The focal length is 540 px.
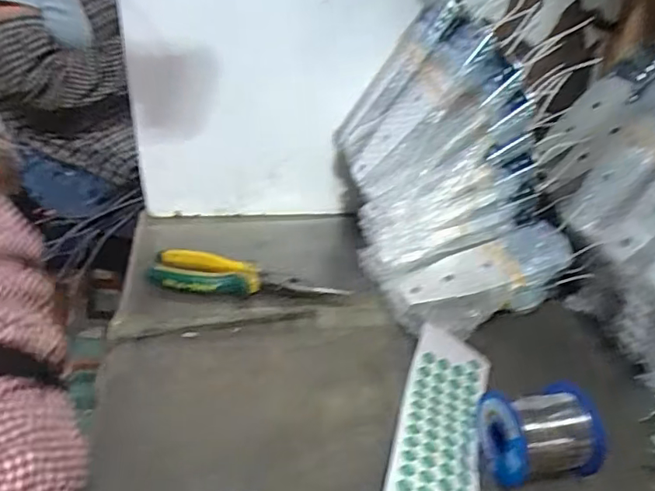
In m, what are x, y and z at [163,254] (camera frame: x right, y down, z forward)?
(-0.168, 0.009, 0.548)

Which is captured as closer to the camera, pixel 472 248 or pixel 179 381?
pixel 179 381

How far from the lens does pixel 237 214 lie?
65.6cm

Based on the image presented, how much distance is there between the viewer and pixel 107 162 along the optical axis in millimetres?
1022

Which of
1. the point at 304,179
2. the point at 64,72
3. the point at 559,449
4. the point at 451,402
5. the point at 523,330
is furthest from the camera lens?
the point at 64,72

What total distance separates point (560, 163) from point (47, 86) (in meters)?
0.85

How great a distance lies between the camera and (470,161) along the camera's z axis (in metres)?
0.51

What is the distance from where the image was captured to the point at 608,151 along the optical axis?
51.4 centimetres

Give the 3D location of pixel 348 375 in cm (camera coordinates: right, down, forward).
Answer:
(1.8, 11.0, 45.3)

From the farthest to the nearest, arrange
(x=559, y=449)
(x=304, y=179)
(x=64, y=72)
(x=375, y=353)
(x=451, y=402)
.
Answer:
(x=64, y=72)
(x=304, y=179)
(x=375, y=353)
(x=451, y=402)
(x=559, y=449)

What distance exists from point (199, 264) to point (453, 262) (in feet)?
0.83

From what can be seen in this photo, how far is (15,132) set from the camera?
1.02m

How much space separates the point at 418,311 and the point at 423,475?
16.8 cm

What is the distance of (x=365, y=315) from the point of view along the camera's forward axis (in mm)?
515

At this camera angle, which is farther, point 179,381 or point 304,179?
point 304,179

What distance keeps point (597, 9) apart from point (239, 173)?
42.8 centimetres

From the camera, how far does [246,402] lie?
42.7 cm

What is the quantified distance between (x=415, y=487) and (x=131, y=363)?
247 mm

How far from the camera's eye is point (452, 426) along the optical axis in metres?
0.40

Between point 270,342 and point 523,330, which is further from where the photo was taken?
point 523,330

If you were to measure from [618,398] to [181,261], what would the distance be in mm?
429

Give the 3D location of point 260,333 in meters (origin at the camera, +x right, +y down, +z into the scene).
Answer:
(-0.060, 0.080, 0.483)

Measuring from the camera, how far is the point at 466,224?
0.54 metres
